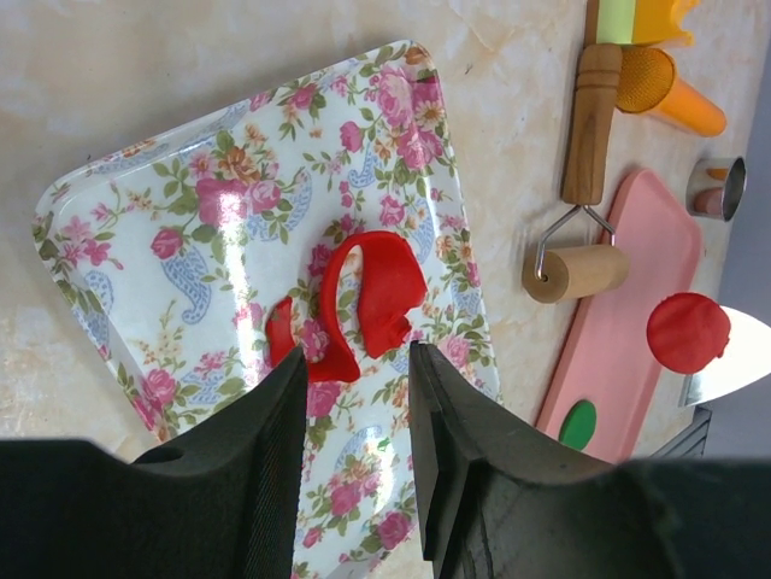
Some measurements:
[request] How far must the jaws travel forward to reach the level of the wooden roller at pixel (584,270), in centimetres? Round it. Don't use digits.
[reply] Eighteen centimetres.
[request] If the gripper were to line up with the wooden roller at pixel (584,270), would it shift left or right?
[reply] Right.
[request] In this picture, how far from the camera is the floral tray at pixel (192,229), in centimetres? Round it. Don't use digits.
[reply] Twenty-three centimetres.
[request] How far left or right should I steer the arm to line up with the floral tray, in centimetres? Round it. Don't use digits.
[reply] Eight centimetres left.
